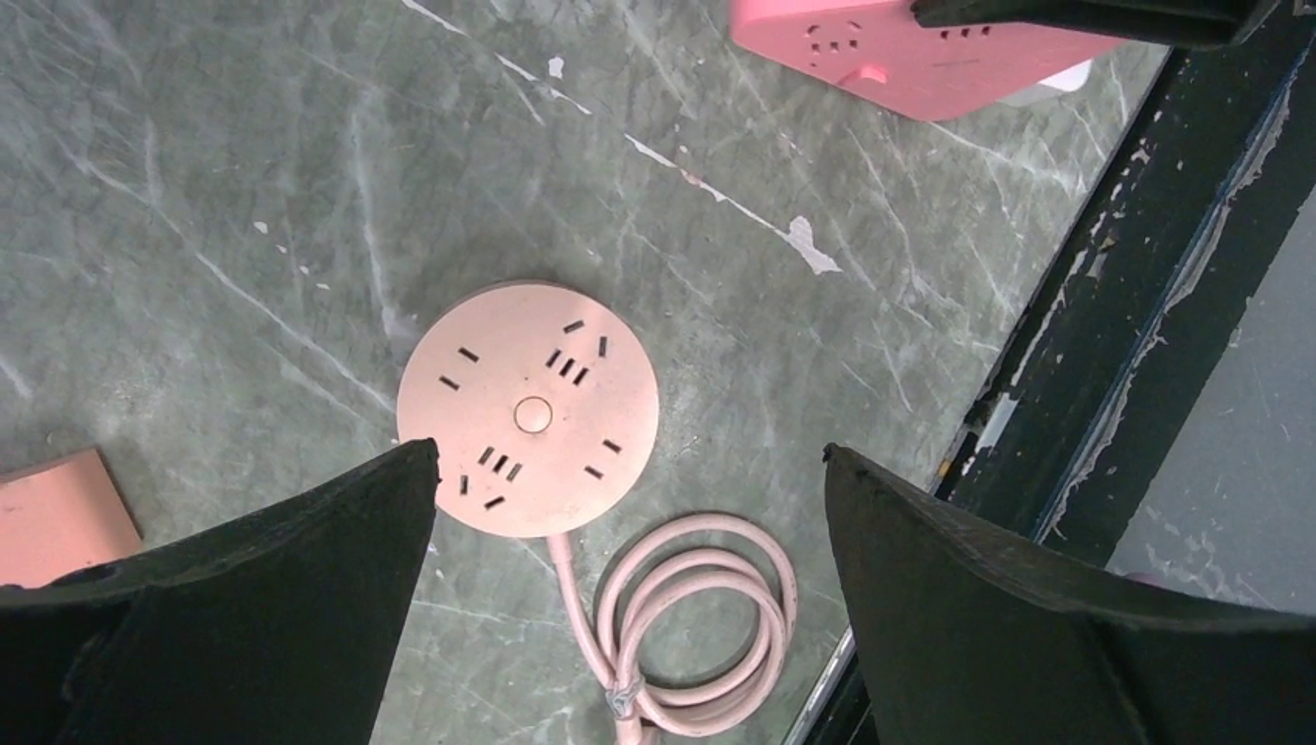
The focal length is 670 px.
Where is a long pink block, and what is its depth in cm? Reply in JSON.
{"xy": [65, 523], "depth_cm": 22.8}
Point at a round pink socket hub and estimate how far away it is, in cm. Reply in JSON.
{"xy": [528, 391], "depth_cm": 25.7}
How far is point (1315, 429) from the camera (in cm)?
40.4
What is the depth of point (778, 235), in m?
0.30
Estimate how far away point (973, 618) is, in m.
0.08
